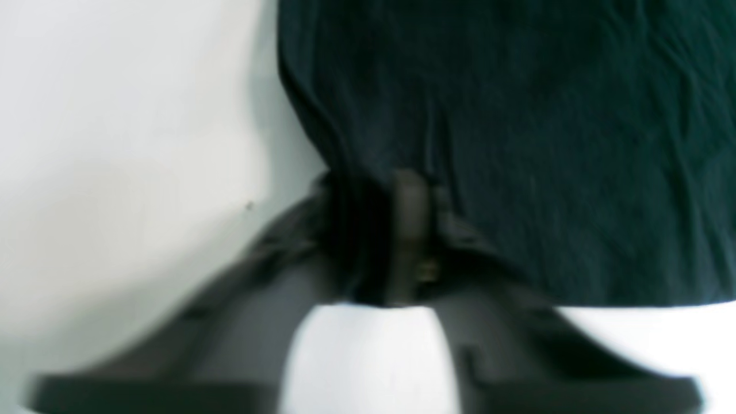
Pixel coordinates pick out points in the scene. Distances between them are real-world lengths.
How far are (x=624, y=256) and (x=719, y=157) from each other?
0.07 m

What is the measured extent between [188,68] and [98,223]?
0.223 ft

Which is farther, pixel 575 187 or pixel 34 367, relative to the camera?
pixel 575 187

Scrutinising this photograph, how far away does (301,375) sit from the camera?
102mm

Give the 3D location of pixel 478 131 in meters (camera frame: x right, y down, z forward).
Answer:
(0.042, -0.032, 0.126)

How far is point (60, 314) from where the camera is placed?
0.323 ft

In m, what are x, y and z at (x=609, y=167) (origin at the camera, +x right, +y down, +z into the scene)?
(0.098, -0.018, 0.129)

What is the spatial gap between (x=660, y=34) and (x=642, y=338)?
0.459 ft

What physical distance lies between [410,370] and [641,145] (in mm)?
135

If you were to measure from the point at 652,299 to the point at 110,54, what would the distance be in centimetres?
23.5

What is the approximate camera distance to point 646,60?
0.14 m

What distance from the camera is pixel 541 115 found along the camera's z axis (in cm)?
13.2

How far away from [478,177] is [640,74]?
98 millimetres

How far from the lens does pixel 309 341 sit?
10.5 cm

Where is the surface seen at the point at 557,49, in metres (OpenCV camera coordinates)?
(0.083, -0.073, 0.140)

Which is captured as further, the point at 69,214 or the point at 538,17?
the point at 538,17

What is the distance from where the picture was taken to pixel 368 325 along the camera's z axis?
0.11 meters

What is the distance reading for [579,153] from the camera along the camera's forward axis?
130mm

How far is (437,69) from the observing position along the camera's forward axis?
0.13 metres

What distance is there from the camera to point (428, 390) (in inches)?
4.16
